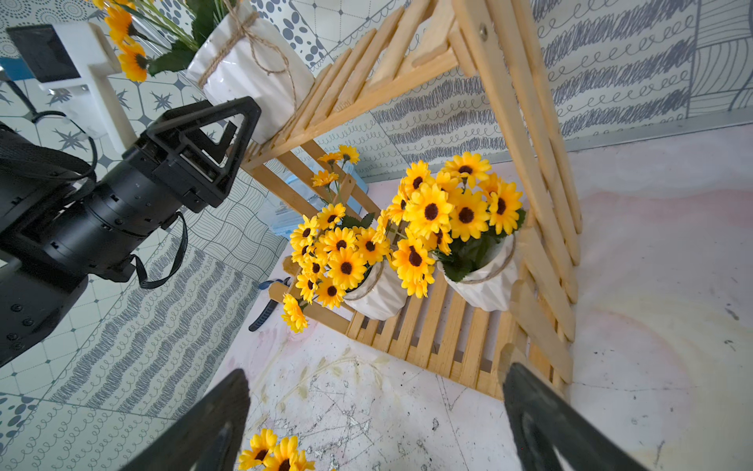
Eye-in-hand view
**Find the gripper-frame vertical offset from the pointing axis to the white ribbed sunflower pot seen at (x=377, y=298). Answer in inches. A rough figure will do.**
down 6

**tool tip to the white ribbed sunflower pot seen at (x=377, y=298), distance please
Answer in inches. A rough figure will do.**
10

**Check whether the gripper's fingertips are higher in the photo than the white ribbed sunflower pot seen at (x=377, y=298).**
no

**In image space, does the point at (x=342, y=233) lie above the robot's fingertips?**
yes

